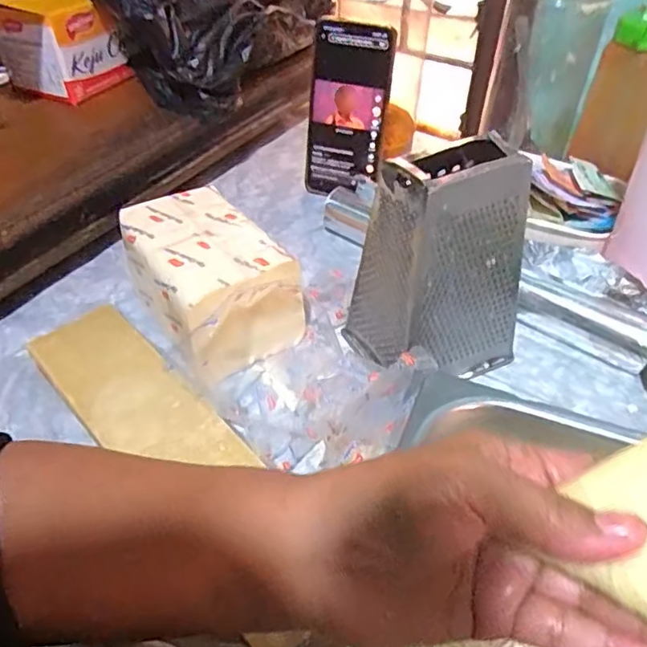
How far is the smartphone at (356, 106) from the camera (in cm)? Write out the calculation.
Opposite edges: (343, 19), (327, 196)
Actual size parallel to the image plane ≈ 17.5 cm
Apparent size = √((343 − 327)² + (196 − 19)²) = 178 px
Focal length ≈ 590 px
Depth = focal length × actual size / apparent size = 590 × 17.5 / 178 = 58.0 cm
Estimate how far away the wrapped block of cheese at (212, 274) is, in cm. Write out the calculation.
Opposite edges: (176, 193), (259, 360)
Actual size parallel to the image plane ≈ 14.5 cm
Apparent size = √((259 − 176)² + (360 − 193)²) = 186 px
Depth = focal length × actual size / apparent size = 590 × 14.5 / 186 = 46.0 cm
